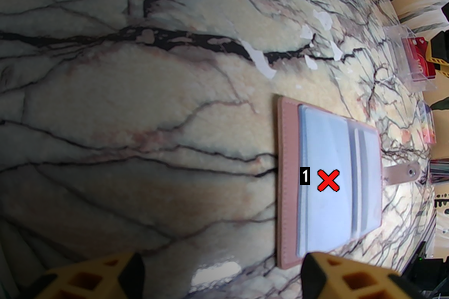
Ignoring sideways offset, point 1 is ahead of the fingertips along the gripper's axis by 2.5 inches.
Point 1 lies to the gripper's right.
